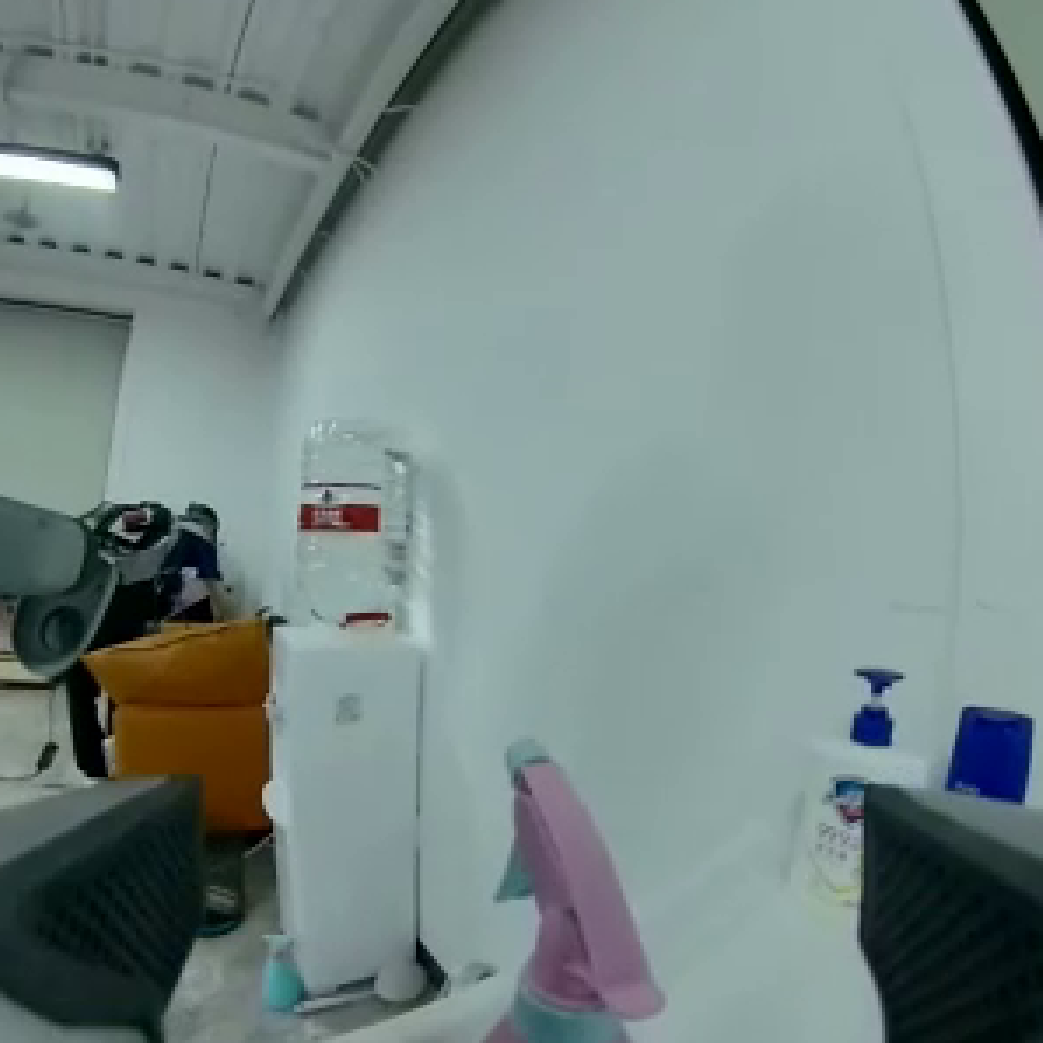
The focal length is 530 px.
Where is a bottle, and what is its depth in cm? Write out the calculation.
Pixel: (355, 523)
Opposite edges: (298, 520), (406, 526)
Apparent span = sqrt((406 - 298)**2 + (526 - 520)**2) = 108 px
True span ~ 22.6 cm
Depth = focal length * true span / apparent span = 530 * 22.6 / 108 = 110.9 cm
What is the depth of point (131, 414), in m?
3.080
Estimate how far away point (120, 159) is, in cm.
192.1
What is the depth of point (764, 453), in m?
0.509
